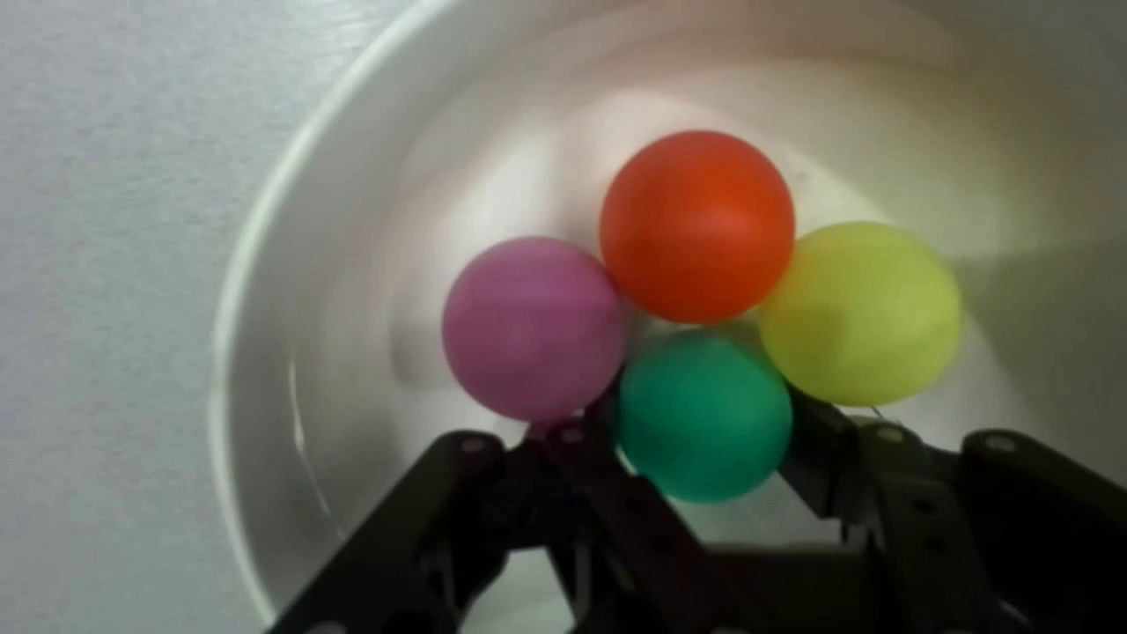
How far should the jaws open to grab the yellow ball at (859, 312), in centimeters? 4 cm
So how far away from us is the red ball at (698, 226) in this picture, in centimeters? 12 cm
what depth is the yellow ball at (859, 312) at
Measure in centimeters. 13 cm
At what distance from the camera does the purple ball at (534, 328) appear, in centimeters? 13 cm
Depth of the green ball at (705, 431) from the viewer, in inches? 5 in
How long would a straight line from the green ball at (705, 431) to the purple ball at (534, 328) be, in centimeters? 4 cm
